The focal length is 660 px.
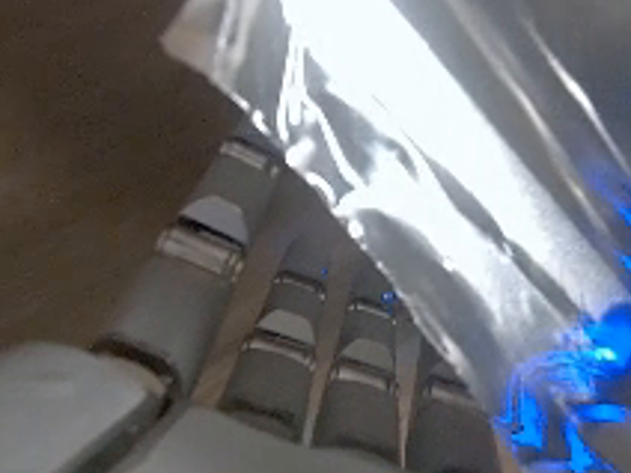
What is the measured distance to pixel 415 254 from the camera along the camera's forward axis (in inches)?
4.00

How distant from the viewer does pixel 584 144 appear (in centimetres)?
10.5

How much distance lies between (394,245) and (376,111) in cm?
2.0

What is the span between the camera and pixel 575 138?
105mm

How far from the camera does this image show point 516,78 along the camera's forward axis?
0.345 feet

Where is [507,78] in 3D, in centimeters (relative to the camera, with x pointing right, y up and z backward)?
(3.1, 2.3, -10.5)

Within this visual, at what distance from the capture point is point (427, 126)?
104 millimetres

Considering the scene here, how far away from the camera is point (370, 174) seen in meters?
0.102

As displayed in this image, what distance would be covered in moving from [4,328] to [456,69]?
121mm

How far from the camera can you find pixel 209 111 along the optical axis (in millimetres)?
177

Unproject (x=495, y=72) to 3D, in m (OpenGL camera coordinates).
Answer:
(0.029, 0.024, -0.105)

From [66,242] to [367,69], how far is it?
94 millimetres

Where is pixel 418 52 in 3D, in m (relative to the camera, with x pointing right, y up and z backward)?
(0.017, 0.027, -0.105)

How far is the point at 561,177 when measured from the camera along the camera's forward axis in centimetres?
10.4

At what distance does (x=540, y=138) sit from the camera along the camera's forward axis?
104 mm

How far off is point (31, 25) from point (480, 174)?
0.095 meters
